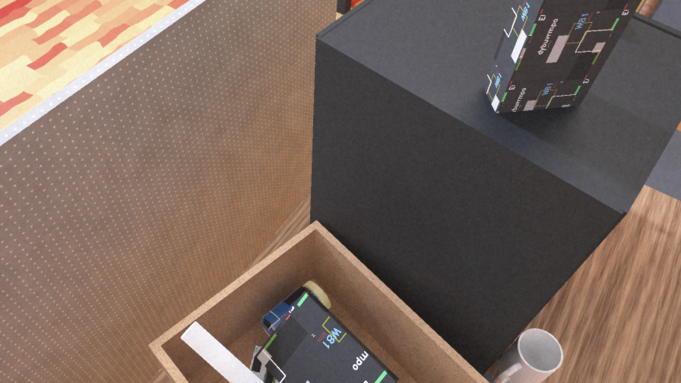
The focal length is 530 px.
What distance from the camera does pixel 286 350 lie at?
764 millimetres

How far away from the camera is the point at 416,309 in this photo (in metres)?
0.81

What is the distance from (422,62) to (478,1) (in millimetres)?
140

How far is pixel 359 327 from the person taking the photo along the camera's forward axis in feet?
2.98

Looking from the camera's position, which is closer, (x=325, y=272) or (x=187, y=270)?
(x=325, y=272)

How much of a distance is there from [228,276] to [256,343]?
25.44 inches

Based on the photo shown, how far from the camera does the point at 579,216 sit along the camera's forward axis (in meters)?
0.49

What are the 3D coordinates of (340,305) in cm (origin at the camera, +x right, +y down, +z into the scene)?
(0.1, 20.1, 93.2)

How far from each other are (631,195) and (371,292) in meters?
0.42

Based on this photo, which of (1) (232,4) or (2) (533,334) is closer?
(2) (533,334)

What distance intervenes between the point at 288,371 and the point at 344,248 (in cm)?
19.4

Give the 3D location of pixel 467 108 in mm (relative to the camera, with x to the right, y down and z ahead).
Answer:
(124, -81, 519)

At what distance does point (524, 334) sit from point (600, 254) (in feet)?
1.05

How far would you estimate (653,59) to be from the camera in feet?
1.91

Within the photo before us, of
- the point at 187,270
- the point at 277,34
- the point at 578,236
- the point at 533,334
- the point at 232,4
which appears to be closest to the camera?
the point at 578,236

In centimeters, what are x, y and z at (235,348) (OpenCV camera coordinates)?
(-17.2, 25.9, 87.5)

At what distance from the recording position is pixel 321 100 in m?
0.63

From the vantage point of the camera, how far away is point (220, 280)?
1462mm

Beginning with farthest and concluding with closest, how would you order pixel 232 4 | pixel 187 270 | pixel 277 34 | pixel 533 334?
pixel 187 270
pixel 277 34
pixel 232 4
pixel 533 334

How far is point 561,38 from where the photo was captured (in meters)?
0.45

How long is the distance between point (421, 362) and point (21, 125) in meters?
0.65

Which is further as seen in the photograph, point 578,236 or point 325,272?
point 325,272

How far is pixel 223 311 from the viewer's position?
775 mm
